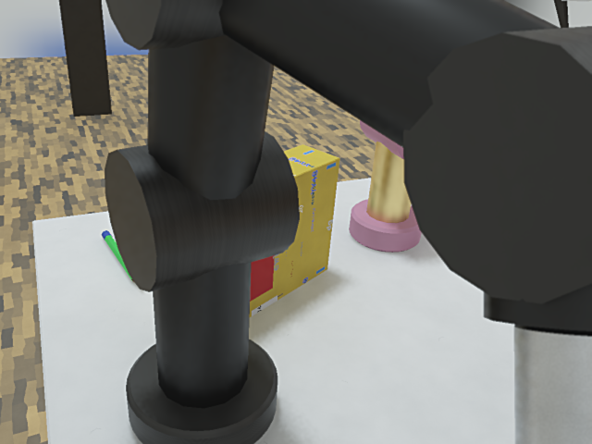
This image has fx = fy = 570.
| the spot at pixel (362, 242) depth | 76.0 centimeters |
| distance from the spot at pixel (21, 302) to the spot at pixel (548, 165) | 194.2 centimeters |
| farthest of the spot at pixel (192, 92) and the spot at pixel (21, 302) | the spot at pixel (21, 302) |
| estimated depth of the spot at pixel (548, 165) | 19.0 centimeters |
| the spot at pixel (472, 398) vs the spot at pixel (582, 373) farther | the spot at pixel (472, 398) |
| the spot at pixel (215, 93) camera distance | 31.8 centimeters |
| the spot at pixel (582, 373) → the spot at pixel (472, 398) length | 35.0 centimeters |
